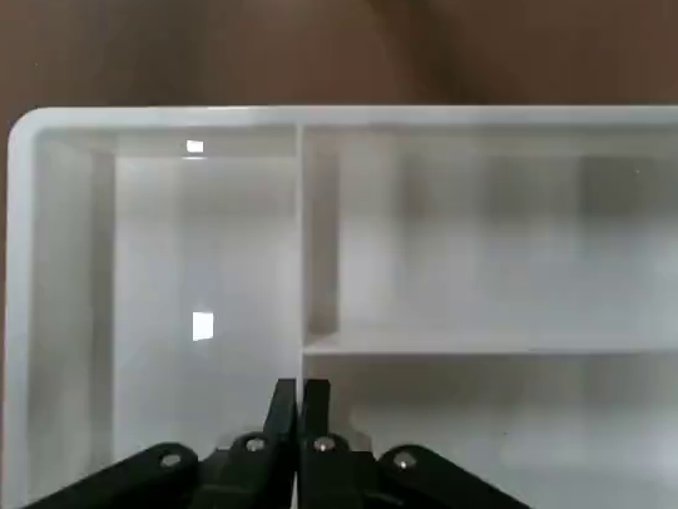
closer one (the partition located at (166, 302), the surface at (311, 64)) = partition located at (166, 302)
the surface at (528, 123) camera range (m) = 0.153
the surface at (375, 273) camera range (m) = 0.177
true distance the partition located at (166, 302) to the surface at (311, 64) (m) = 0.268
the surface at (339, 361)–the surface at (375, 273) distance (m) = 0.034
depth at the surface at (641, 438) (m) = 0.178
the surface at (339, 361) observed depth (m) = 0.177
